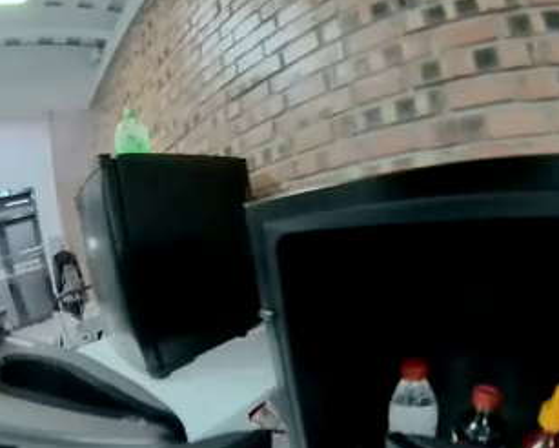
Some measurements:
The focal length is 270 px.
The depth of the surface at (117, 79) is 71.5 inches.
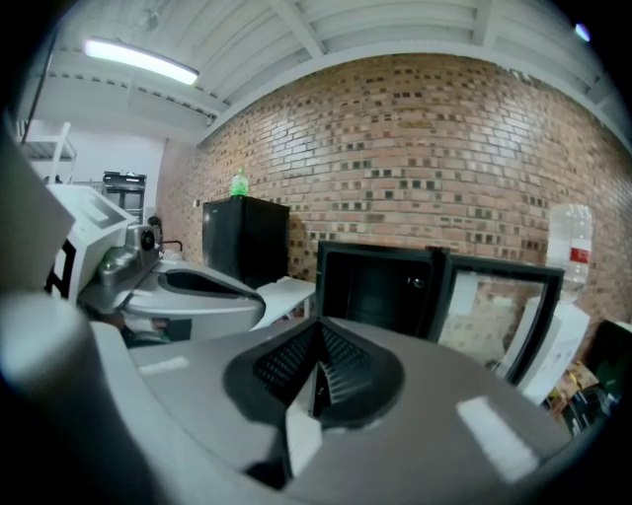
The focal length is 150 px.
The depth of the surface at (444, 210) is 23.1 inches.
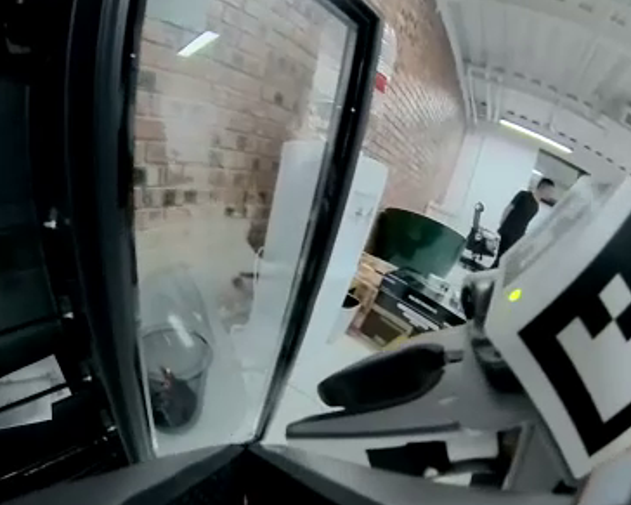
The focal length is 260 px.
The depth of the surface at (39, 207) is 8.5 inches.
